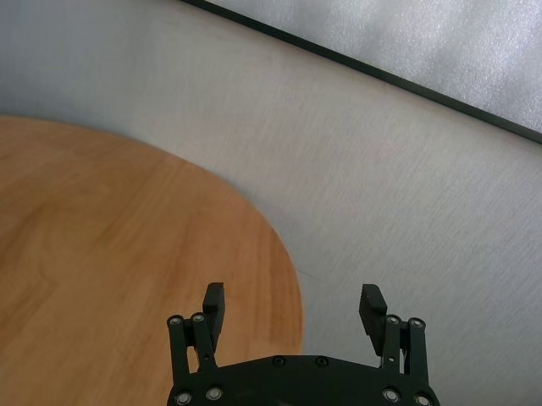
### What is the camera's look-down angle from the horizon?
about 27 deg

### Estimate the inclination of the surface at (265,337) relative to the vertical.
about 90 deg

